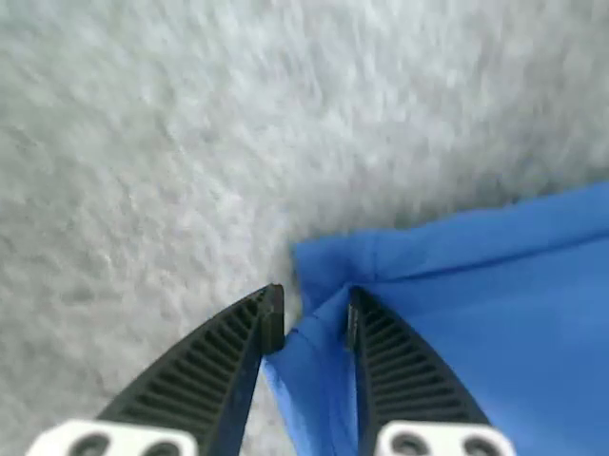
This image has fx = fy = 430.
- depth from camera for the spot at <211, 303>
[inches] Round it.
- around 5 in
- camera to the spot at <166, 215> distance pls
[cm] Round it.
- around 12 cm
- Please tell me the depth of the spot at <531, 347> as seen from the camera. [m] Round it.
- around 0.12 m
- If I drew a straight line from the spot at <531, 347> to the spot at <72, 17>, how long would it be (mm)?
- around 151 mm
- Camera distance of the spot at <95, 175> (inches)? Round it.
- around 5 in
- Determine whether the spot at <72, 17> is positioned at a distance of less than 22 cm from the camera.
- yep
